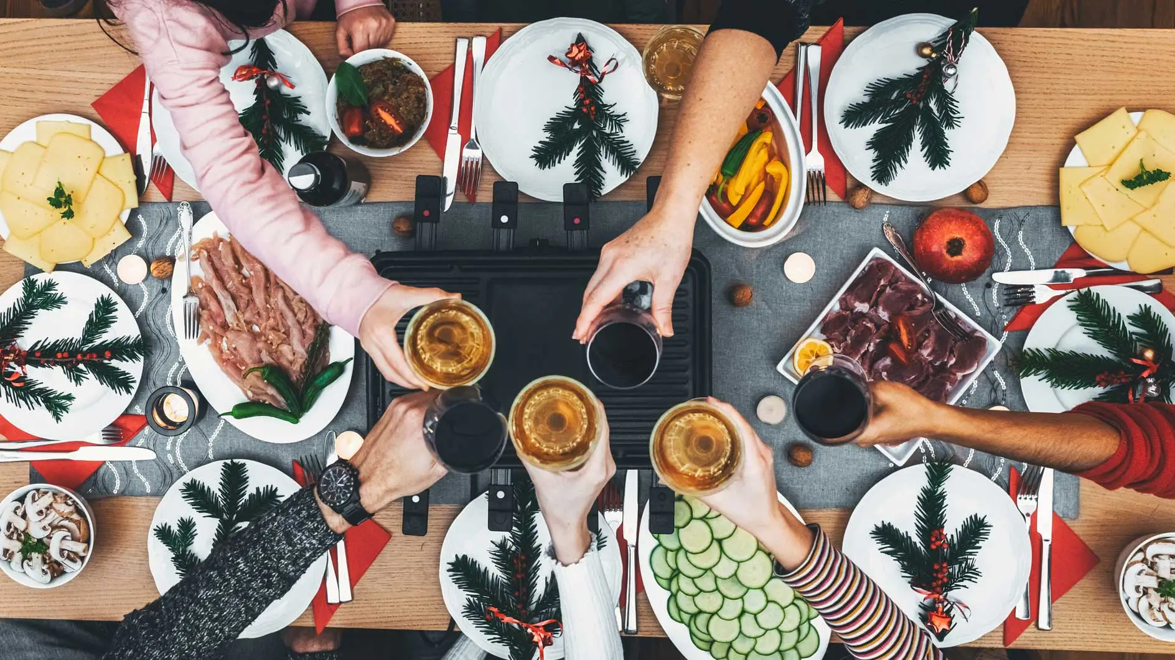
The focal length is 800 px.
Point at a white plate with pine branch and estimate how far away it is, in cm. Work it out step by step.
Pixel: (208, 528)
Edge pixels: (173, 484), (307, 606)
Apparent size = √((307 - 173)² + (606 - 484)²) = 181 px
True size ≈ 24.3 cm
Depth = focal length × true size / apparent size = 800 × 24.3 / 181 = 107.4 cm
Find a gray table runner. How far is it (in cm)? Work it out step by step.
Pixel: (734, 335)
Edge pixels: (148, 350), (1022, 335)
Apparent size = √((1022 - 148)² + (350 - 335)²) = 874 px
True size ≈ 117.2 cm
Depth = focal length × true size / apparent size = 800 × 117.2 / 874 = 107.3 cm
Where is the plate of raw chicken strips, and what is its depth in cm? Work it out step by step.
Pixel: (249, 333)
Edge pixels: (193, 227), (313, 434)
Apparent size = √((313 - 193)² + (434 - 227)²) = 239 px
True size ≈ 31.8 cm
Depth = focal length × true size / apparent size = 800 × 31.8 / 239 = 106.4 cm
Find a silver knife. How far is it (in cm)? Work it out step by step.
Pixel: (452, 125)
Edge pixels: (447, 210), (462, 37)
Apparent size = √((462 - 447)² + (210 - 37)²) = 174 px
True size ≈ 23.4 cm
Depth = focal length × true size / apparent size = 800 × 23.4 / 174 = 107.6 cm
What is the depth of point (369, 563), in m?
1.087
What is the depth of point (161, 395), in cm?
105.8
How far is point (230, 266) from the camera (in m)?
1.071
